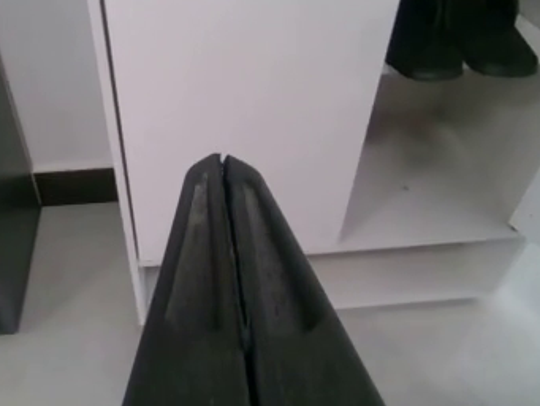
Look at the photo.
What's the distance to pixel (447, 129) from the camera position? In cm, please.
84.2 centimetres from the camera.
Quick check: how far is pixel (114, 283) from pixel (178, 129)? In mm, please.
384 millimetres or so.
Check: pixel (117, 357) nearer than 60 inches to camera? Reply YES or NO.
YES
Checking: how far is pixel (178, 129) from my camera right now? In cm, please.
Maybe 51.0 centimetres.
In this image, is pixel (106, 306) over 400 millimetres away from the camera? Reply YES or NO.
YES
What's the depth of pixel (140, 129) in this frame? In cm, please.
About 50.3 centimetres from the camera.
